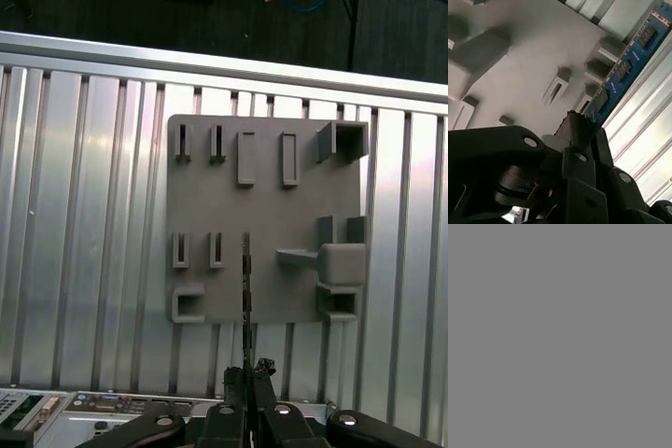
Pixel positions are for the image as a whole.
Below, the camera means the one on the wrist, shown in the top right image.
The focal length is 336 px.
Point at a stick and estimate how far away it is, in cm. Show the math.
Location: (632, 58)
Edges: (591, 118), (671, 6)
Apparent size = sqrt((671 - 591)^2 + (118 - 6)^2) = 138 px
Actual size ≈ 6.0 cm
Depth = focal length * actual size / apparent size = 336 * 6.0 / 138 = 14.6 cm
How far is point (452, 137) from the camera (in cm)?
9.9
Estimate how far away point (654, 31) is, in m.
0.146
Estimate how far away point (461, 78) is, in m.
0.235
